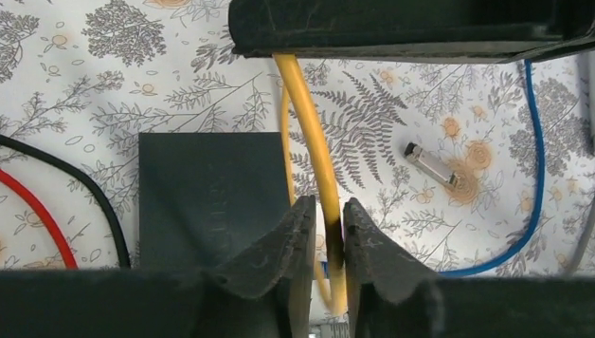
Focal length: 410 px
### Is the gap between the camera and the point at column 9, row 234 smaller than 20 centimetres?
no

### Give the depth of the point at column 57, row 328 relative to the camera. I need it in centimeters.
3.4 centimetres

### What's the spatial distance between the point at column 57, row 328 and the point at column 232, row 24 in centimeters?
8.8 centimetres

